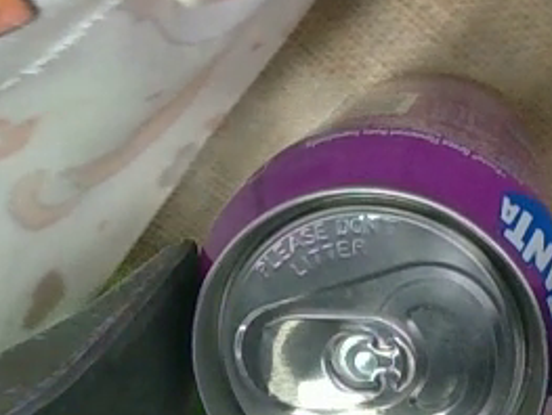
- The spot at (536, 210) — depth? I need it in centimetres.
= 12.3
- Which is closest to the camera between the spot at (443, 172) and the spot at (85, 388)?
= spot at (85, 388)
- How far do you reckon the spot at (85, 388) is from the spot at (313, 208)? I need it in centimetres.
= 4.2
- Let me know the depth of the spot at (47, 128). I need it in centimetres.
= 14.4
- Could you work out the distance between the spot at (80, 19) and the spot at (47, 128)? I need it in centimetres.
= 4.3
- Am I right that the spot at (448, 80) is closer to the camera than the spot at (313, 208), or not?
= Nope
- Is the spot at (80, 19) less than 20cm out from the lens?
= Yep
